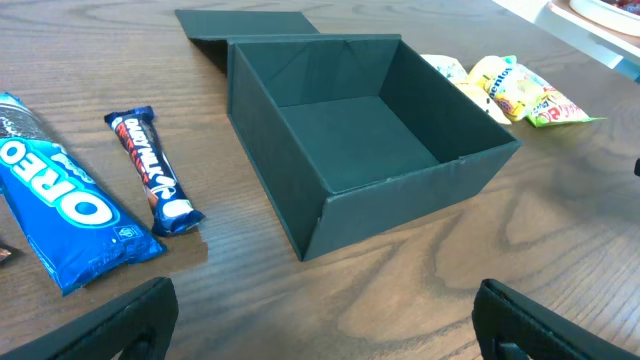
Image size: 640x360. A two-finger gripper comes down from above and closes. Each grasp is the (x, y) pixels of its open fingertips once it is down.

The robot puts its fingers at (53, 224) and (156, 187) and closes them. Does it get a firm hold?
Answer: No

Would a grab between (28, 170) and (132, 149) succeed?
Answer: No

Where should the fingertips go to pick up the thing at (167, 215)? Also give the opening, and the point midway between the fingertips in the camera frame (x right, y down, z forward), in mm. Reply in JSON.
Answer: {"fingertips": [[120, 180], [181, 165]], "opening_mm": 45, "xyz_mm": [-136, -6, 259]}

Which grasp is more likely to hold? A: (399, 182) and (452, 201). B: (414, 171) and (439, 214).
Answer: B

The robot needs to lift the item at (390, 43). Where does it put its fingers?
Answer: [[232, 131], [289, 116]]

